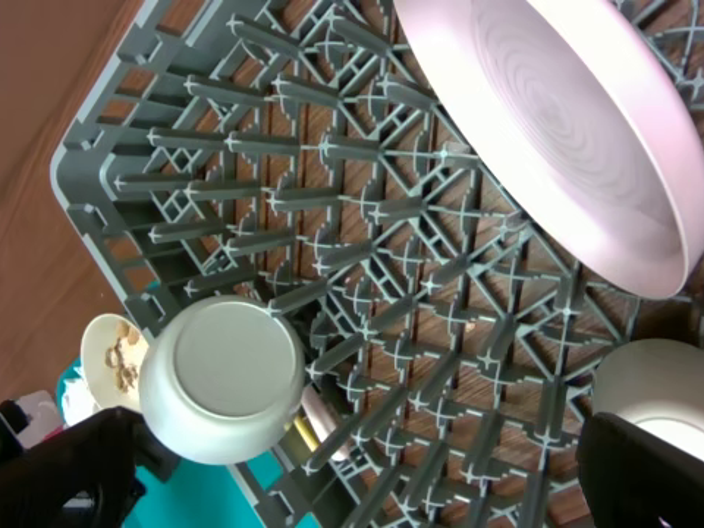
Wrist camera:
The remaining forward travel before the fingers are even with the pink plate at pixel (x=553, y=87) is 8 inches.
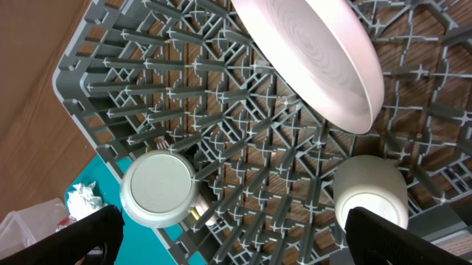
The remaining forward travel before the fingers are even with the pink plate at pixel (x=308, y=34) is 9 inches.
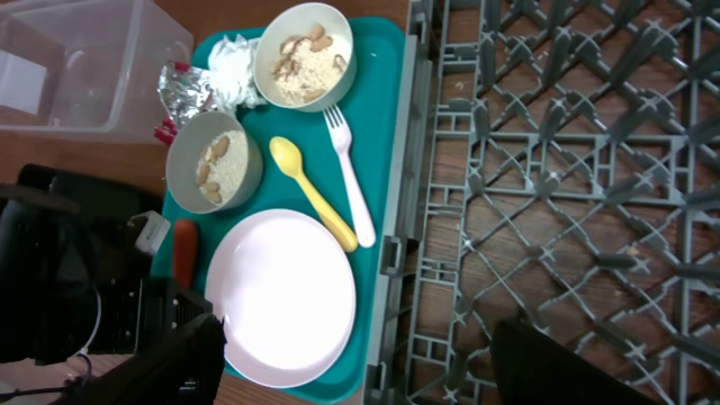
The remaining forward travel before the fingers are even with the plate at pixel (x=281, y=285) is 10 inches.
